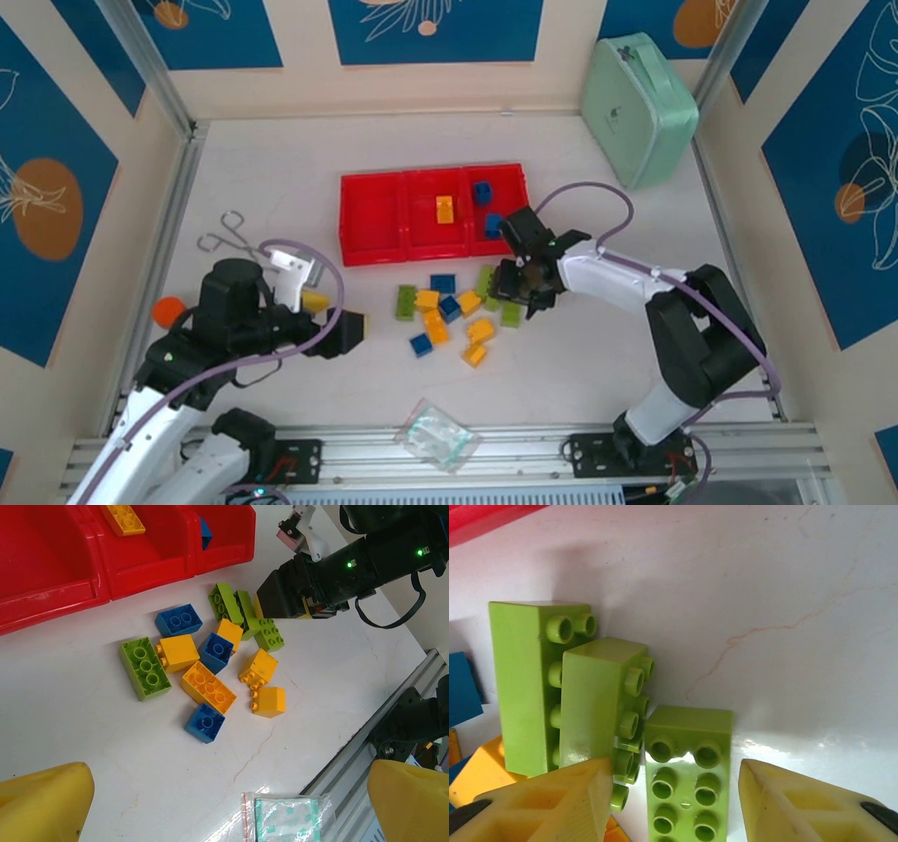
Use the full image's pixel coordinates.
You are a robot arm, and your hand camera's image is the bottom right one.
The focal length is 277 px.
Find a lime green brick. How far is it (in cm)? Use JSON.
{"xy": [689, 775], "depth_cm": 10.1}
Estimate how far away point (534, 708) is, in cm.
9.4
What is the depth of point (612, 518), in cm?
10.3
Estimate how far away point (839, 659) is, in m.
0.10
